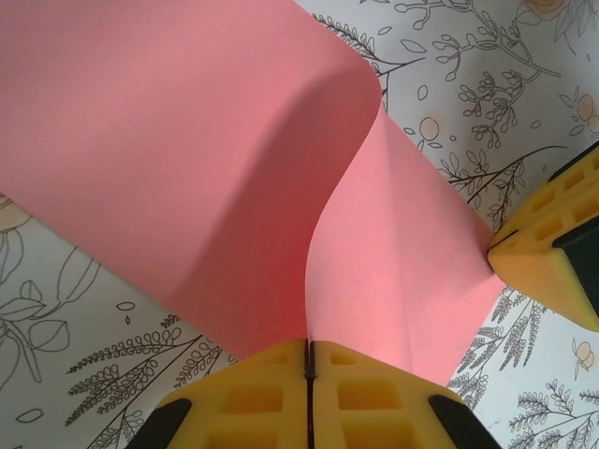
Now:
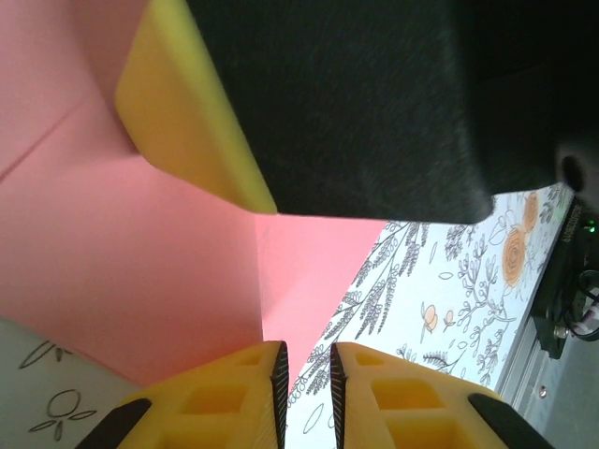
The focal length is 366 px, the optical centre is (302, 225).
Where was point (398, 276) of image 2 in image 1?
[541, 313]
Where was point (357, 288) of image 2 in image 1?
[498, 324]
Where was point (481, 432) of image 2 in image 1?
on the gripper
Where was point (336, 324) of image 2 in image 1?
[480, 355]
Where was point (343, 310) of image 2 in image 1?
[485, 343]
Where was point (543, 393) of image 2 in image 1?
out of view
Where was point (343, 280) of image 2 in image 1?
[484, 317]
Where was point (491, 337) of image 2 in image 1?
out of view
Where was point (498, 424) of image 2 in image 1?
on the gripper
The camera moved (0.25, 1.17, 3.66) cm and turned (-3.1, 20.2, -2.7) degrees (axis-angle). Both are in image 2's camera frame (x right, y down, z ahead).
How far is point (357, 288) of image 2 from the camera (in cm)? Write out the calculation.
In image 1: (498, 324)
Lens distortion: small
Corrected for the turn = (498, 324) rotated by (3.1, -20.2, 2.7) degrees = (348, 299)
Shift in y = 299 - 288 = 11 px
Pixels from centre = 299 - 225 = 74 px
Depth = (focal length × move down - pixels from centre × move ahead) / shift = (366 × 1.17 - 74 × 3.66) / 11 = (428.22 - 270.84) / 11 = 157.38 / 11 = 14.3 cm
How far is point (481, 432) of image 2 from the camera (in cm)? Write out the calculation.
In image 1: it moves with the camera, so can't triangulate
Estimated depth ≈ 5.3 cm
